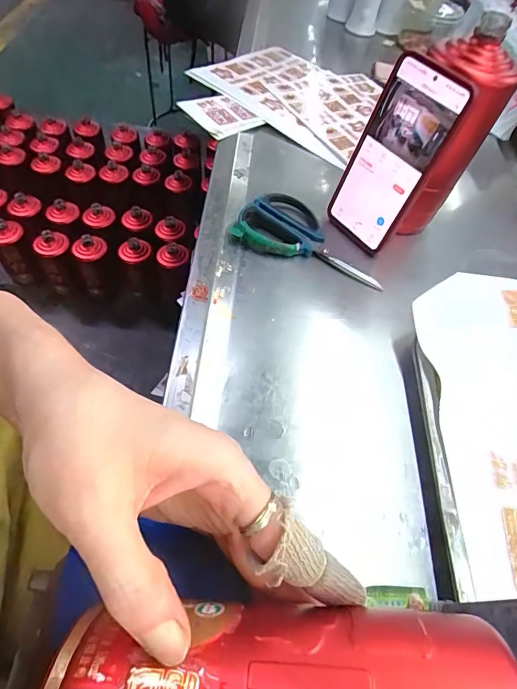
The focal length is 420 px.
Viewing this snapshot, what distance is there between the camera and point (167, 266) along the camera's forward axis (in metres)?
1.010

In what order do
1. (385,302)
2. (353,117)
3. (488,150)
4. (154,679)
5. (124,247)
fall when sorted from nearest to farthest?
(154,679)
(385,302)
(353,117)
(488,150)
(124,247)

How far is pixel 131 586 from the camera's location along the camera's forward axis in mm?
138

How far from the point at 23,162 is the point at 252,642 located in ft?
4.462

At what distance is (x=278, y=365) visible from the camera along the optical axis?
35.7cm

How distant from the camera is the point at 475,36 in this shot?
0.370 meters

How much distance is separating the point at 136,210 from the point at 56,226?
8.16 inches

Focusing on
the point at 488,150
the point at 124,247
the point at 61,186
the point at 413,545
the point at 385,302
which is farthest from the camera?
the point at 61,186

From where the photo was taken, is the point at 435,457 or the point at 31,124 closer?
the point at 435,457

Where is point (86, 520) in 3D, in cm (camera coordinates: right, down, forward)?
(-5.7, 5.8, 13.9)

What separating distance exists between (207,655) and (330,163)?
54.8 cm

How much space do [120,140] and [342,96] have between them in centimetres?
86.2

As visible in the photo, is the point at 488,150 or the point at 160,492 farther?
the point at 488,150

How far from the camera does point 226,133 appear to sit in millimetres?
540

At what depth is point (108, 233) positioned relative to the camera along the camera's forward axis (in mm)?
1049

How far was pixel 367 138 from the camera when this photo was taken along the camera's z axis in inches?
16.36

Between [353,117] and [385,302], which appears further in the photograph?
[353,117]

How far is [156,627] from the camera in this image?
14.2 centimetres

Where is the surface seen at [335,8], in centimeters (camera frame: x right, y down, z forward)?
(16.6, -72.2, 89.8)

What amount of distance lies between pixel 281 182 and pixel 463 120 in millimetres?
233

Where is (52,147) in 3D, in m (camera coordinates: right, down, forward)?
(-0.590, -0.566, 1.198)

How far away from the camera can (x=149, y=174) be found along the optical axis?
3.815 ft

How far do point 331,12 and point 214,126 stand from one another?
61.0cm
